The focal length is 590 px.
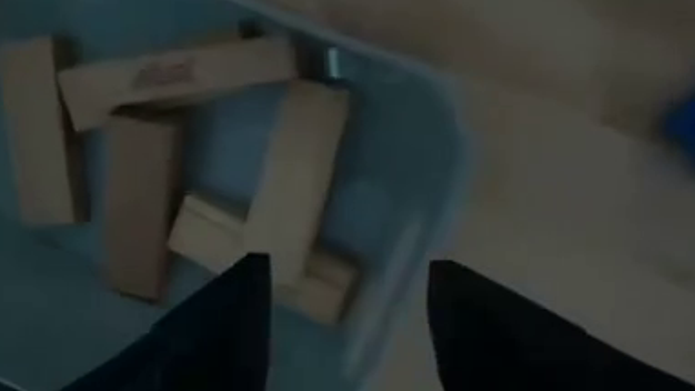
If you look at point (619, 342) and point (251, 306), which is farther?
point (619, 342)

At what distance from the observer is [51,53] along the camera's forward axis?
0.708 feet

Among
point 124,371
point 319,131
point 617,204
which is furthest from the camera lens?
point 617,204

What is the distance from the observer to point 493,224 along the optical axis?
23.5 centimetres

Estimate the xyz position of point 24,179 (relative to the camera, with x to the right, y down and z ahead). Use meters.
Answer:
(-0.134, -0.007, 0.233)

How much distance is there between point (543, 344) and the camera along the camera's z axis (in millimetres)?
73

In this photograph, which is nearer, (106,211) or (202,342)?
(202,342)

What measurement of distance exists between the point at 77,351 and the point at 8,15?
0.455ft

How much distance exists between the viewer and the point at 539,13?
0.21 metres

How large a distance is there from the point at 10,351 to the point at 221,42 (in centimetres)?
12.6

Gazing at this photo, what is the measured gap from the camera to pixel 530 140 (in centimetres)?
22.6

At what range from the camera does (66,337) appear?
0.21 meters

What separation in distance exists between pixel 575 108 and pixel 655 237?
5.8 cm

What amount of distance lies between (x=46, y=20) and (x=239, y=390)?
0.21 m

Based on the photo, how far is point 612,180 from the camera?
0.23 metres

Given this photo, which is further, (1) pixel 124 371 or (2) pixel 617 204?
(2) pixel 617 204

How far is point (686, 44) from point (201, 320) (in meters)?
0.20

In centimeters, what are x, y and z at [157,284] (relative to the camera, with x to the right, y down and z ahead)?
(-7.7, 3.6, 23.4)

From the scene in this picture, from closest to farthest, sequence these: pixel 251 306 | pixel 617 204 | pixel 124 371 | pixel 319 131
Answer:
pixel 124 371, pixel 251 306, pixel 319 131, pixel 617 204

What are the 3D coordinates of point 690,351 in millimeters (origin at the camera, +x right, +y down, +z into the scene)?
(131, 60, 239)

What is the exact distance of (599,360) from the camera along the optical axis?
0.07 meters

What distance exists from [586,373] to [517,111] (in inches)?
6.68

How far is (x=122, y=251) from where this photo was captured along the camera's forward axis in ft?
0.75
